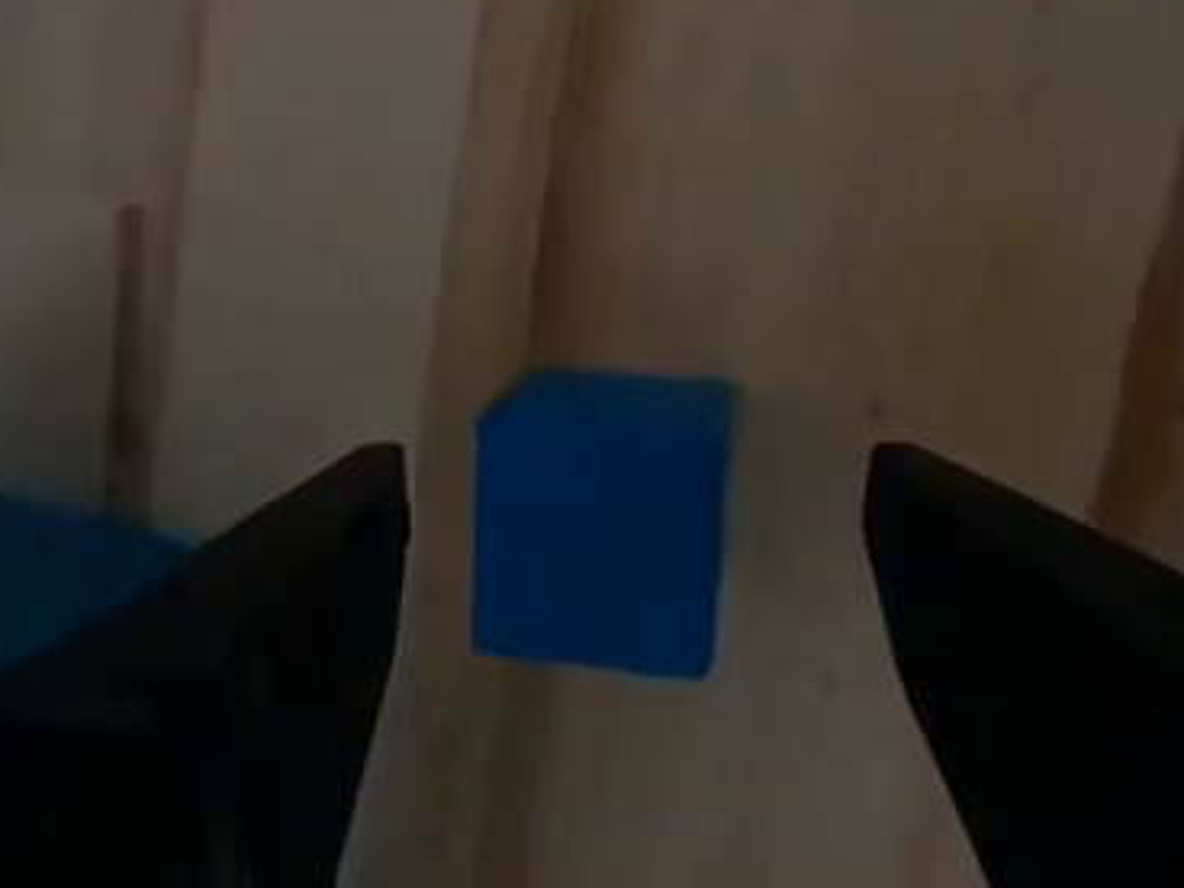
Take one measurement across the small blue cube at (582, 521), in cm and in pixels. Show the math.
Actual size: about 2.9 cm
Edges: (474, 513), (724, 532)
Size in pixels = sqrt((724 - 474)^2 + (532 - 513)^2) = 251 px
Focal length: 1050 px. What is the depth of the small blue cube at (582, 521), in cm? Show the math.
Distance = focal length * actual size / size in pixels = 1050 * 2.9 / 251 = 12.1 cm
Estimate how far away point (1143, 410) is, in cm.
13.2
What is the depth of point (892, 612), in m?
0.100
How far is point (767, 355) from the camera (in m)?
0.142
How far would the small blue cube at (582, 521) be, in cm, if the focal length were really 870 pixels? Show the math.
Distance = focal length * actual size / size in pixels = 870 * 2.9 / 251 = 10.1 cm
